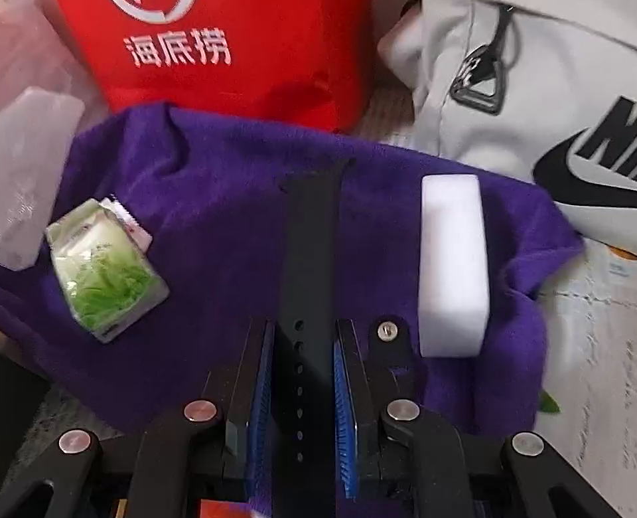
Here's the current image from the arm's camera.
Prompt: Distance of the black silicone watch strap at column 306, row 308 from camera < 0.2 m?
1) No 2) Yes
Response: 2

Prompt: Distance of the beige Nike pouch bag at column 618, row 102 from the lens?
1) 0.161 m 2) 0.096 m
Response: 1

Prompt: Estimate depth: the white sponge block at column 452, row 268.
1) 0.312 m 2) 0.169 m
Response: 2

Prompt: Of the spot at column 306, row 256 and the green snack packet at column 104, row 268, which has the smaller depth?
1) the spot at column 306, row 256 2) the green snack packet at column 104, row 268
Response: 1

